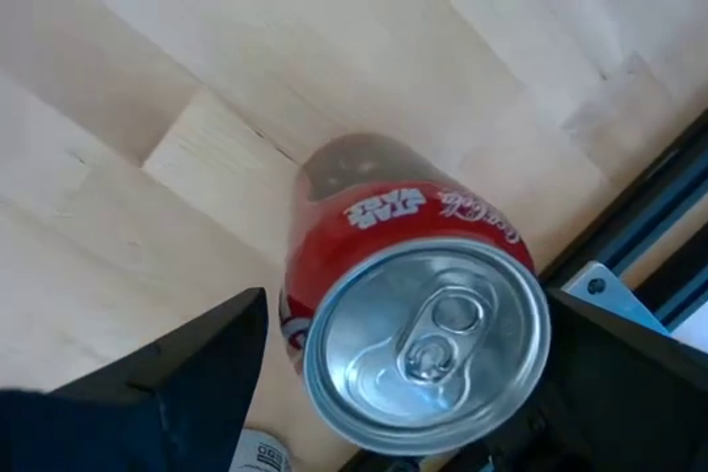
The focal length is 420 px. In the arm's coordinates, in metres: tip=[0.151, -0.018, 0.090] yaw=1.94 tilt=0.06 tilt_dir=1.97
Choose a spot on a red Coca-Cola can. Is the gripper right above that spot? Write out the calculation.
Red Coca-Cola can: at (421, 327)
Where the gripper would land: (407, 305)
Gap right in the picture ≈ -0.002 m
Gap up in the picture ≈ 0.011 m, ignoring height (the point only appears below the landing spot because of the viewpoint)
Picture right, in the arm's axes = (cos(yaw), sin(yaw)) = (cos(1.94), sin(1.94)) = (-0.361, 0.933)
Picture up, in the arm's axes = (-sin(yaw), cos(yaw)) = (-0.933, -0.361)
Move = gap right × picture right + gap up × picture up = -0.002 × (-0.361, 0.933) + 0.011 × (-0.933, -0.361) = (-0.010, -0.006) m
New position = tip + move = (0.151, -0.018) + (-0.010, -0.006) = (0.141, -0.024) m
Length of the move = √((-0.010)² + (-0.006)²) = 0.012 m
Lined up (within 0.02 m)? 0.012 < 0.02, so yes
